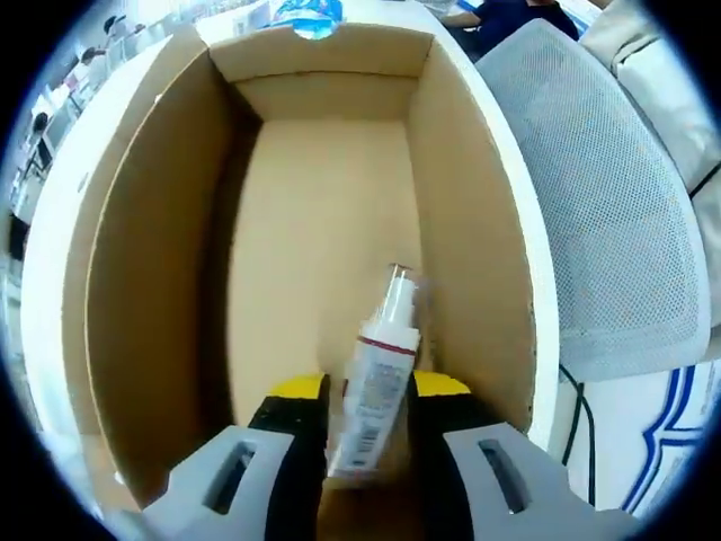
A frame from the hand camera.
Question: I need to know which is nearer the camera, the small white spray bottle at pixel column 377, row 383 or pixel column 287, row 271.
Answer: The small white spray bottle at pixel column 377, row 383 is nearer.

Question: I need to know which is nearer the camera, pixel column 176, row 249 or pixel column 217, row 240.
Answer: Pixel column 176, row 249 is nearer.

Question: I need to know which is nearer the camera, pixel column 311, row 255 or pixel column 503, row 233.
Answer: Pixel column 503, row 233 is nearer.

Question: I need to know which is nearer the camera, pixel column 177, row 234 or pixel column 496, row 409.
Answer: Pixel column 496, row 409 is nearer.

Question: Give me the direct distance from the small white spray bottle at pixel column 377, row 383 to pixel column 496, row 409.
Answer: Just about 4.9 cm.

Question: Calculate the distance from pixel column 311, row 255 to pixel column 503, row 233.
Answer: It's about 10.7 cm.

